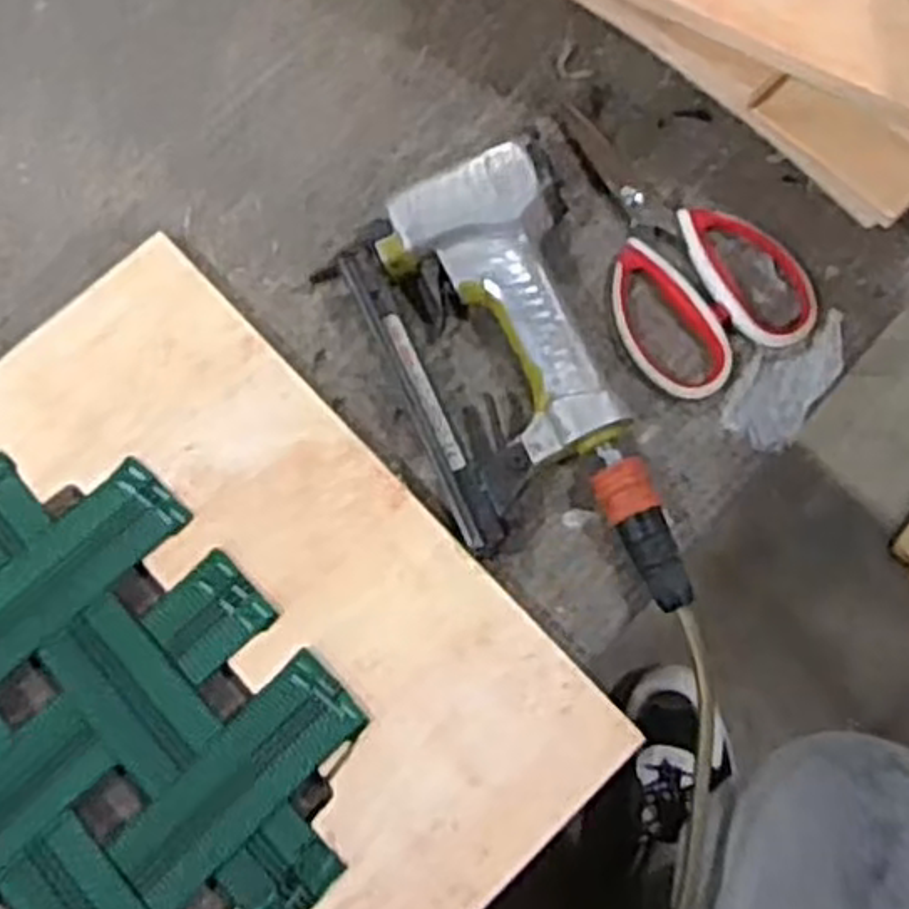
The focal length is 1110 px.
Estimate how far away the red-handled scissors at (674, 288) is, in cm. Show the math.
Edges: (561, 131), (821, 300)
Physical size across the line of sight ~ 16.9 cm
Apparent size = sqrt((821 - 561)**2 + (300 - 131)**2) = 310 px
Distance = focal length * physical size / apparent size = 1110 * 16.9 / 310 = 60.5 cm
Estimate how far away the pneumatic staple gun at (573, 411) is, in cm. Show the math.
Edges: (454, 164), (664, 612)
Physical size across the line of sight ~ 25.1 cm
Apparent size = sqrt((664 - 454)**2 + (612 - 164)**2) = 495 px
Distance = focal length * physical size / apparent size = 1110 * 25.1 / 495 = 56.3 cm
